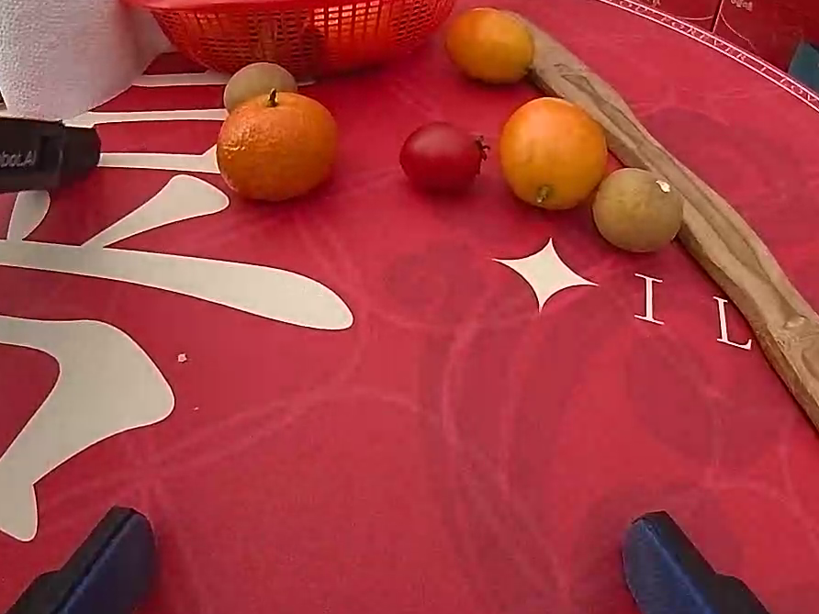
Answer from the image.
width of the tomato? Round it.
1 in
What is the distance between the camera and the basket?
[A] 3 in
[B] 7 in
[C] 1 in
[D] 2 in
B
